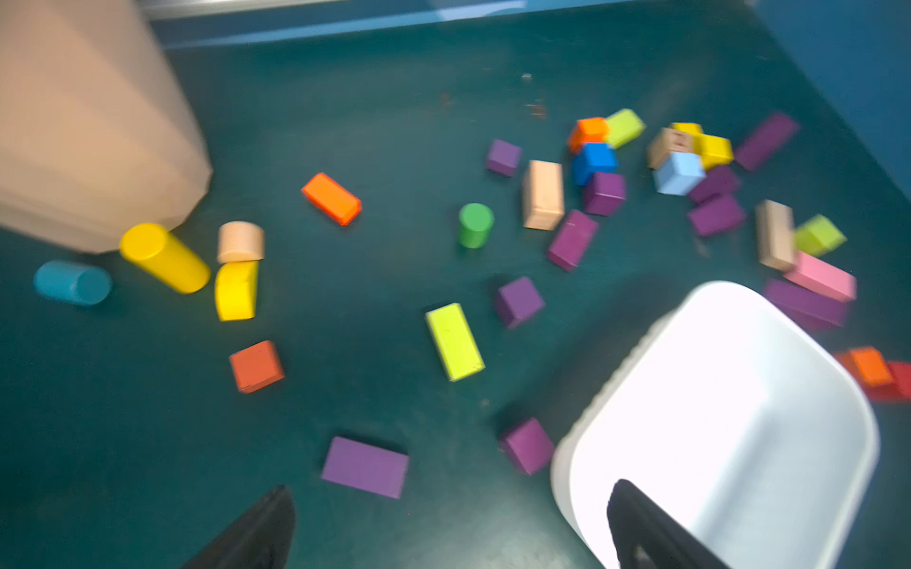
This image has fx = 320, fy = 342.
Which is nearer the gripper: the bin at 729,419, or the purple cube at 527,446? Use a full sentence.

The fingertips lie closer to one of the bin at 729,419 and the purple cube at 527,446: the purple cube.

Lateral offset, tool tip to the flat purple brick at 365,467? A rough figure will do. Use a full sentence.

The side offset from the fingertips to the flat purple brick at 365,467 works out to 6cm left.

How far forward must the end effector still travel before its fingertips draw level with the flat purple brick at 365,467? A rough figure will do. Use a full sentence.

Only counting the approach direction, the flat purple brick at 365,467 is forward of the fingertip plane by 10cm.

